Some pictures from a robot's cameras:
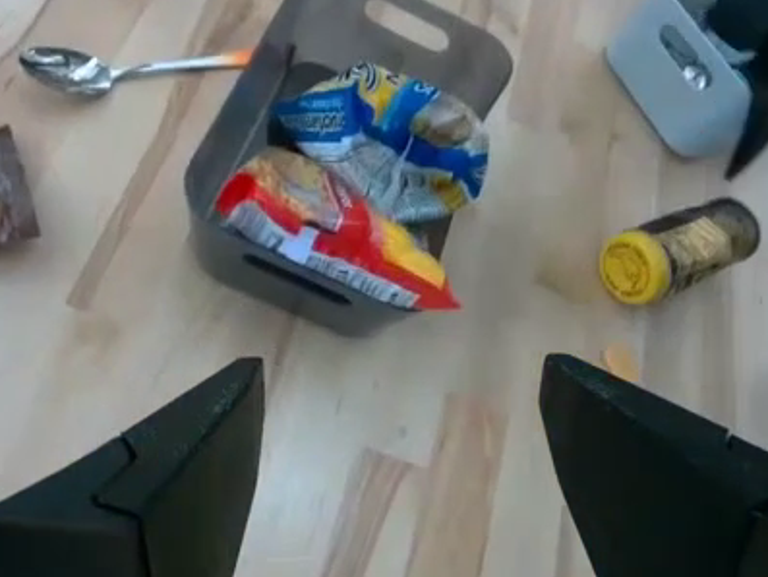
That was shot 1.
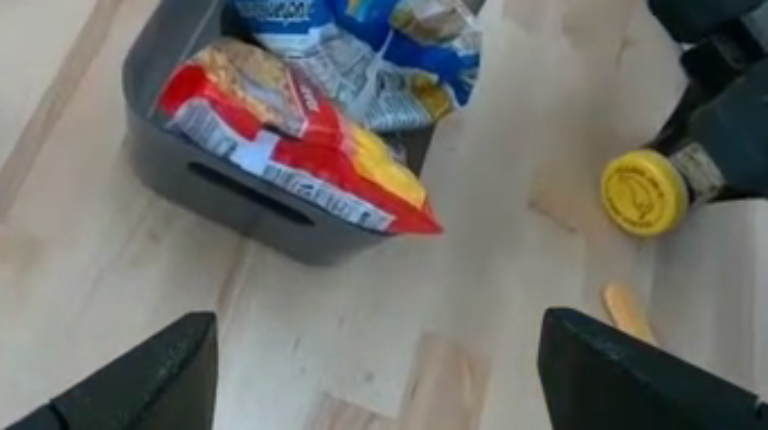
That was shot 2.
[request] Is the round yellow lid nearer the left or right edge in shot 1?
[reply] right
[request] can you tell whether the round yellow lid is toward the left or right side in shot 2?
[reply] right
